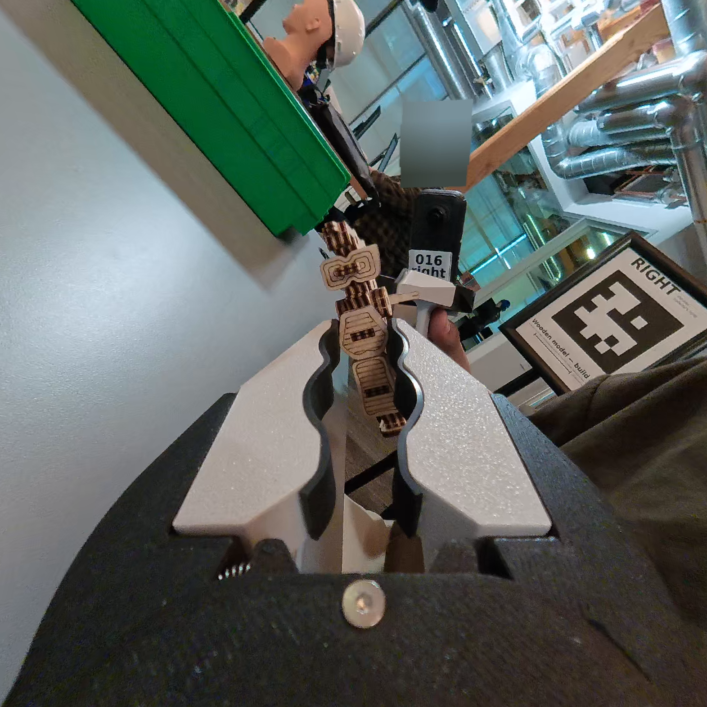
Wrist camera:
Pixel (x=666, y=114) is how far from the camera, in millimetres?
Approximately 2063 millimetres
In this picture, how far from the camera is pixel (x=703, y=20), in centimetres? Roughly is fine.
Approximately 182 centimetres
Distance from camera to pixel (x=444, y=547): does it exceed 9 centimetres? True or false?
False
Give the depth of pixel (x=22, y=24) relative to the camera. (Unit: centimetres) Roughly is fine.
Approximately 24 centimetres
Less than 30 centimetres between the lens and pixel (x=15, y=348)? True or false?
True
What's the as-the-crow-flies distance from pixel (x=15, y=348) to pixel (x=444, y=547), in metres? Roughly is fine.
Approximately 0.14 metres
